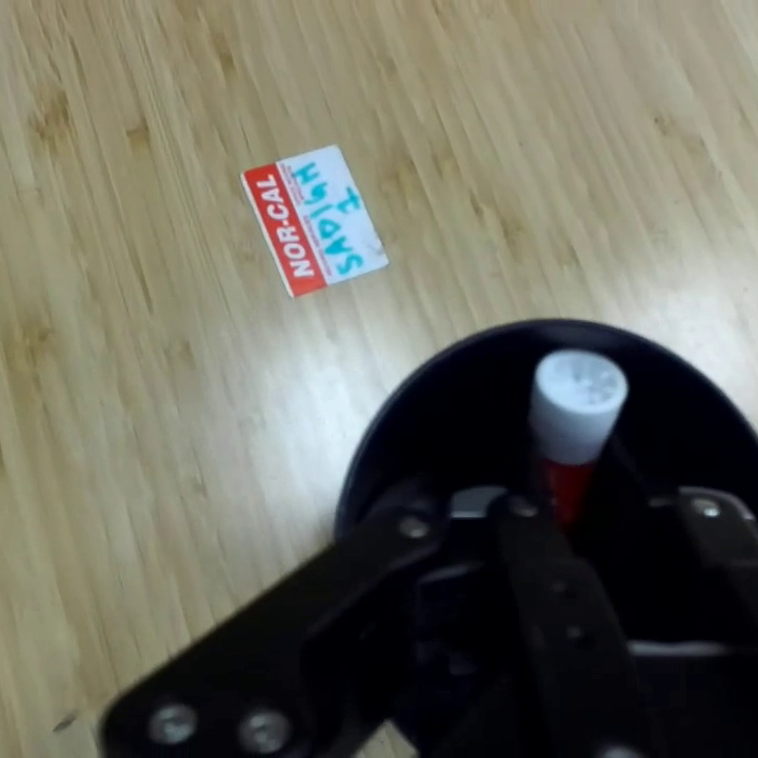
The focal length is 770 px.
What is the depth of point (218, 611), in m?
0.237
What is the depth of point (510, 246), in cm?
28.4
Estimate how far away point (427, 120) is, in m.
0.292
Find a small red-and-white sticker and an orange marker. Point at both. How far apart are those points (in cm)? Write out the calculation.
Small red-and-white sticker: at (314, 221), depth ≈ 27.4 cm
Orange marker: at (574, 437), depth ≈ 15.2 cm
Offset across the image ≈ 9.8 cm
Depth offset = 27.4 - 15.2 = 12.2 cm
Distance = √(offset across the image² + depth offset²) = √(9.8² + 12.2²) = 15.6 cm
